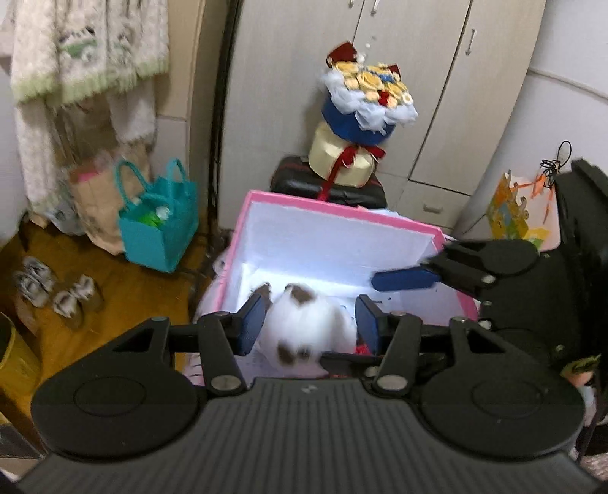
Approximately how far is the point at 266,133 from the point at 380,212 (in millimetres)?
582

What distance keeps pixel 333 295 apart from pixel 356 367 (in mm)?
173

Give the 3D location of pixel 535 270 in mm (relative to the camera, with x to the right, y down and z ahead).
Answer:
(142, 22, 133)

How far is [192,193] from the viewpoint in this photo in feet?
3.179

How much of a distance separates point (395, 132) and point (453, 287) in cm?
88.1

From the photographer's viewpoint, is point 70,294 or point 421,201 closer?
point 70,294

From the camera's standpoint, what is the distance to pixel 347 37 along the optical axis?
0.717 metres

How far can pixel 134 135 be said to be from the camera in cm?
88.6

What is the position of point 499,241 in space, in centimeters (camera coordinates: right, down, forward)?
(14.1, 0.5, 17.3)

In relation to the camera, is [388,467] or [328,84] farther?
[328,84]

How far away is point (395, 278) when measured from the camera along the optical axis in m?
0.214

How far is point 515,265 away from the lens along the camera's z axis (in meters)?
0.145

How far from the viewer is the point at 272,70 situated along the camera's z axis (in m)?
0.783

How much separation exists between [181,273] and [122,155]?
1.769 ft

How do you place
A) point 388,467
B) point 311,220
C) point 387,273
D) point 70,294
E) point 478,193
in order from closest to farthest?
point 388,467 < point 387,273 < point 311,220 < point 70,294 < point 478,193

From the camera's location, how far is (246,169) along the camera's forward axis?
100.5 cm

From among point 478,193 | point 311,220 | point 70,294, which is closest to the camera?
point 311,220

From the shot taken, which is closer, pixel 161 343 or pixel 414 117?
pixel 161 343

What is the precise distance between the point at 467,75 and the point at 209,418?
1.120 m

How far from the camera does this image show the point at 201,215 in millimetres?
1194

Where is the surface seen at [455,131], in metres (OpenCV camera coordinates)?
(0.568, -0.393, 0.925)

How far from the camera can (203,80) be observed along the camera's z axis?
94.2 cm

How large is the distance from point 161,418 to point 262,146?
97.9 centimetres
